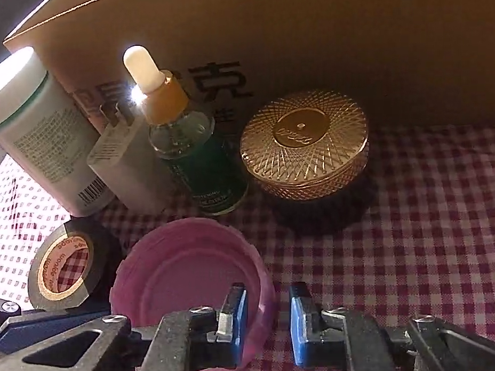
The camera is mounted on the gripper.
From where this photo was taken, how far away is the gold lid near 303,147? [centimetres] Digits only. 15
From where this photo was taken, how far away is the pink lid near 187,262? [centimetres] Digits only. 17
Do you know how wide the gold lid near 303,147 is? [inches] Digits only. 2
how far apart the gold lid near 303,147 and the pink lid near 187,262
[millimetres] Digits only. 69
